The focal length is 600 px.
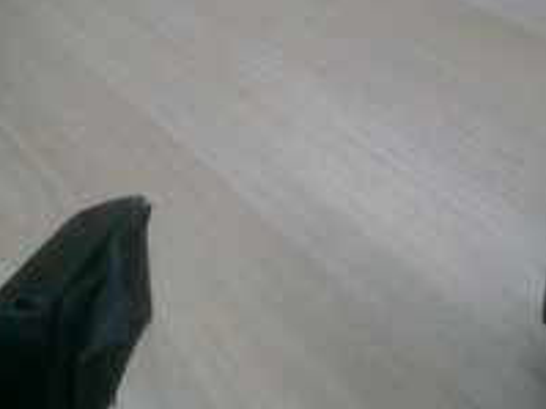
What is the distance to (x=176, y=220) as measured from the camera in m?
0.164

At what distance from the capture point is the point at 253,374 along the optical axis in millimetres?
138

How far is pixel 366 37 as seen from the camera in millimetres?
169

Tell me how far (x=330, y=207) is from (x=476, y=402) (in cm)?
5.6

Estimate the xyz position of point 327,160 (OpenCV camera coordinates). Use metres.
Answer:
(0.015, -0.012, 0.156)

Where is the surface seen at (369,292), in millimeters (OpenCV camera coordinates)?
(22, 20, 137)

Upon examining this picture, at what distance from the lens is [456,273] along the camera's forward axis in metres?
0.132

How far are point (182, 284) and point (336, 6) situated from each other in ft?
0.307

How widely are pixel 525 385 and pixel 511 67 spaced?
7.8 cm

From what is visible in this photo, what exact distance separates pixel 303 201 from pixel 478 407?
0.208 feet

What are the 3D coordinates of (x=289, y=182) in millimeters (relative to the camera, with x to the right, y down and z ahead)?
(5, -6, 157)

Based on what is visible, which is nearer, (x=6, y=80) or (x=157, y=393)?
(x=157, y=393)

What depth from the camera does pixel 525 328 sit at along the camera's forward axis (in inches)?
4.82

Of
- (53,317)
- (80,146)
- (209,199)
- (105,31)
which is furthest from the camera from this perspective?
(105,31)

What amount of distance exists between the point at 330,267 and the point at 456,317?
0.031 meters

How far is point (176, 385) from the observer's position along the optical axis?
14.4cm

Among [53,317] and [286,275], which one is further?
[286,275]

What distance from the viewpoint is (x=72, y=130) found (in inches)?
7.64

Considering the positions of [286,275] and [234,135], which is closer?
[286,275]

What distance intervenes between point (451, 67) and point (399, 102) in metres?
0.017

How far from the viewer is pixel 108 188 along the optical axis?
0.585 feet

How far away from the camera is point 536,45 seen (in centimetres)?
14.9

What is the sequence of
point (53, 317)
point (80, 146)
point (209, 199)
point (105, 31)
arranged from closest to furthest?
point (53, 317) → point (209, 199) → point (80, 146) → point (105, 31)
